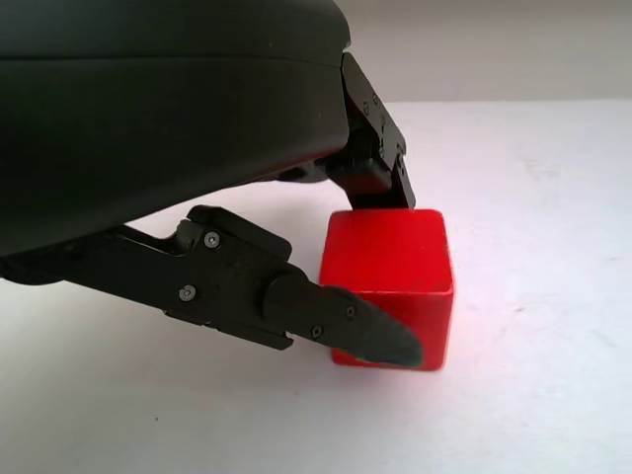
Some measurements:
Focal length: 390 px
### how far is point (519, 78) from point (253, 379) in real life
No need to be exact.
32cm

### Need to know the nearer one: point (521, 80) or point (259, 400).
point (259, 400)

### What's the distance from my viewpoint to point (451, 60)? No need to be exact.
33cm

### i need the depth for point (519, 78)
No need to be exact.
32cm

